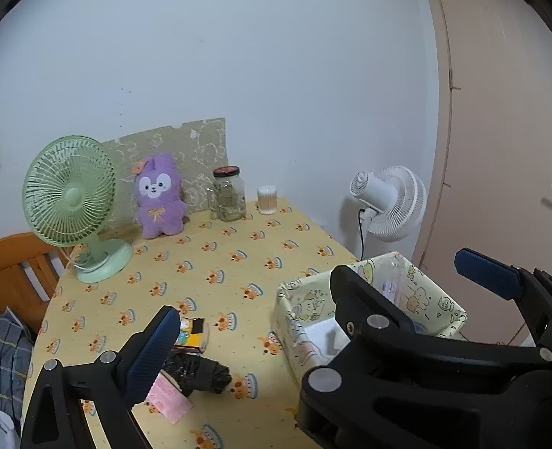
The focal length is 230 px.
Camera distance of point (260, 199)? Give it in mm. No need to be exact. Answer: 662mm
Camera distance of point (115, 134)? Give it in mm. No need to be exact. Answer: 510mm
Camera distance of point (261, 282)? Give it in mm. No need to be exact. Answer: 418mm
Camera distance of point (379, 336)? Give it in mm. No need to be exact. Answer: 55mm
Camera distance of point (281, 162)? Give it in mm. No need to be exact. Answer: 758mm
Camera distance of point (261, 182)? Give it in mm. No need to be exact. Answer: 760mm
